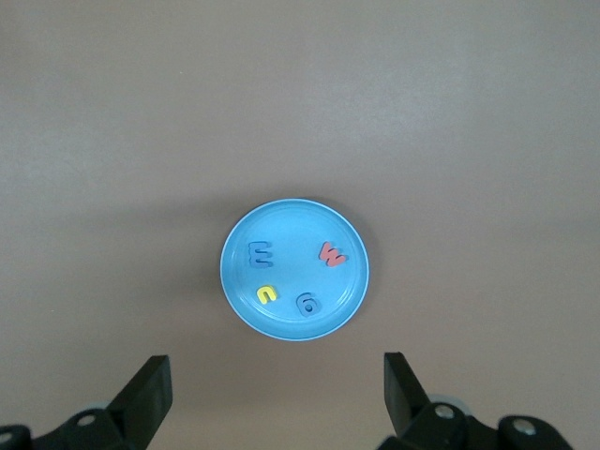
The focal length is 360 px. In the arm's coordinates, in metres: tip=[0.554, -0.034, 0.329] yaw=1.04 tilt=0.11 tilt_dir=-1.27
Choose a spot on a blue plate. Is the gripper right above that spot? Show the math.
Blue plate: at (245, 310)
Spot straight below the gripper: (309, 223)
Offset right in the image ≈ -0.088 m
Offset up in the image ≈ -0.120 m
Image right, in the arm's axes = (cos(yaw), sin(yaw)) = (cos(1.04), sin(1.04)) = (0.506, 0.862)
Image up, in the arm's axes = (-sin(yaw), cos(yaw)) = (-0.862, 0.506)
Move = offset right × image right + offset up × image up = -0.088 × (0.506, 0.862) + (-0.120) × (-0.862, 0.506) = (0.059, -0.137) m
Target = tip + move = (0.554, -0.034) + (0.059, -0.137) = (0.613, -0.171) m
Length of the move = √(0.059² + (-0.137)²) = 0.149 m
Lined up (within 0.02 m)? 0.149 ≥ 0.02, so no
